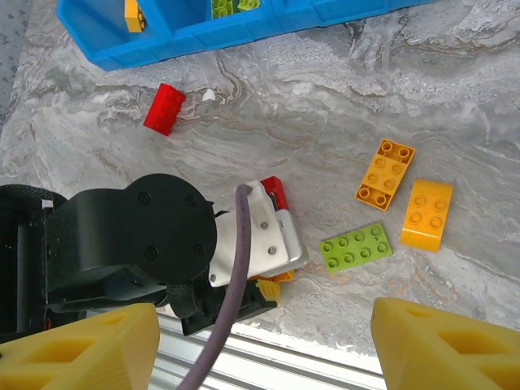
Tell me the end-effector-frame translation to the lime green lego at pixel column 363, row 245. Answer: right: 10 cm, then down: 10 cm, then forward: 18 cm
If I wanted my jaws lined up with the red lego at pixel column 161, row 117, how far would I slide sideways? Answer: left: 13 cm
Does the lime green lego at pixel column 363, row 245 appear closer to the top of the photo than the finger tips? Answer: yes
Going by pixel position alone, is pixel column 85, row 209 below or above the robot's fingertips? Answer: above
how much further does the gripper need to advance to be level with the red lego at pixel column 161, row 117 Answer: 36 cm
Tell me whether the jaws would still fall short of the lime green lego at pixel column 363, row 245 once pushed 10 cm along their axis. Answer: yes
